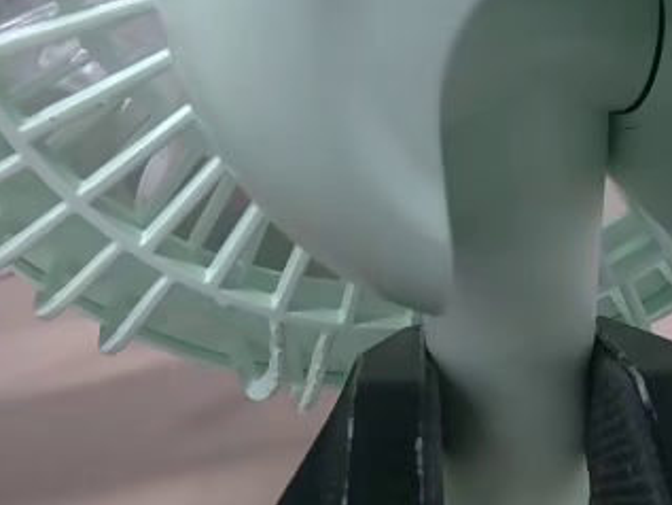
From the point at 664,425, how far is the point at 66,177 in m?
0.061

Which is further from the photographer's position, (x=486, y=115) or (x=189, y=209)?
(x=189, y=209)

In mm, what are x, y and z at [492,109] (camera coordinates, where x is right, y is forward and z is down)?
(12, 62, -11)

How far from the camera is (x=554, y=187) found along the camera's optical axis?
0.219 ft

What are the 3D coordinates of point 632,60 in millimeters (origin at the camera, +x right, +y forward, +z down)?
(22, 61, -14)

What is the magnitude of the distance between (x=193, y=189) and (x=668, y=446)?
0.054 m

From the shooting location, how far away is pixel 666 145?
0.062 metres

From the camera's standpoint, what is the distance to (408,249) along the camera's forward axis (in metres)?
0.060

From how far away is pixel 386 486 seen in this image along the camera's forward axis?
0.210 ft

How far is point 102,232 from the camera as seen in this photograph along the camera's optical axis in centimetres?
8.9

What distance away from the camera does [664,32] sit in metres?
0.059

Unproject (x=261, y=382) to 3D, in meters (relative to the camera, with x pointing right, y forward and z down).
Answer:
(-0.009, 0.101, 0.016)

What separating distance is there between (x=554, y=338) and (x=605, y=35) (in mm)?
30

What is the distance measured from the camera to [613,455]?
73 millimetres

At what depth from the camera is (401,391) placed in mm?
72

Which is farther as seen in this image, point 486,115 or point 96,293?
point 96,293

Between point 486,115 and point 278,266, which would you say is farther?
point 278,266

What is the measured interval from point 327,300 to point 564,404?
3.0 centimetres

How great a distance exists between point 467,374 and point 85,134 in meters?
0.046

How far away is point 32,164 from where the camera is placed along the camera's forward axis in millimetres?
86

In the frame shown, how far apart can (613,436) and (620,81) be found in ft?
0.105
